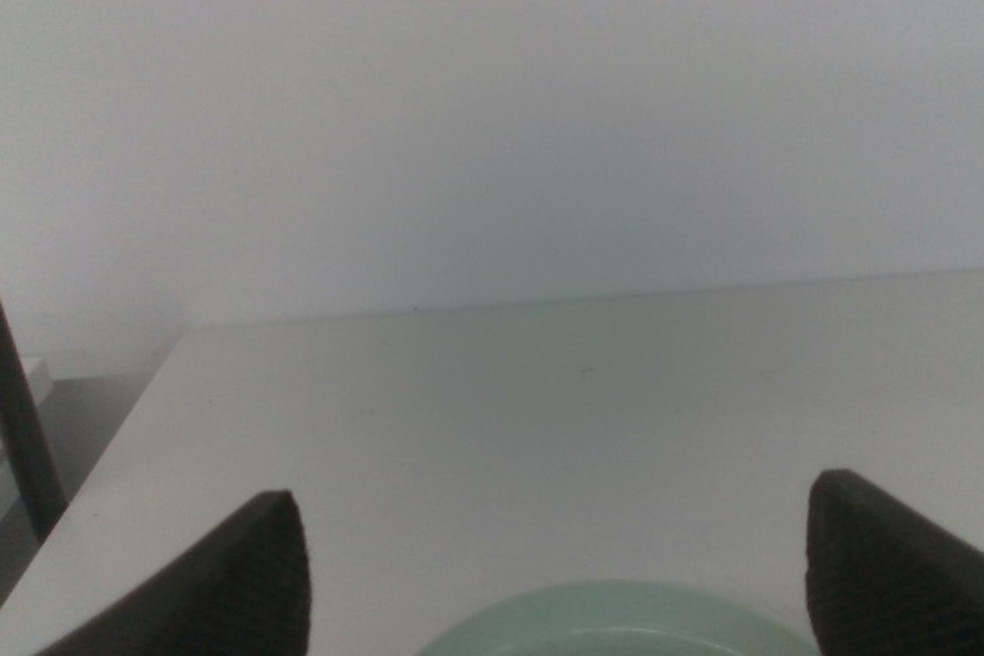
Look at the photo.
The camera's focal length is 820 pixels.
Operator: With the dark pole at pixel 30,472 as the goal, is the required motion of the mint green bowl at pixel 604,618 to the left or to the right in the image?
Robot: Left
Operator: If the goal is to close the gap to the mint green bowl at pixel 604,618, should the gripper travel up or down in the image?
Robot: Down
Operator: On screen, is the mint green bowl at pixel 604,618 positioned down or up compared with the dark pole at pixel 30,472?
Robot: Down
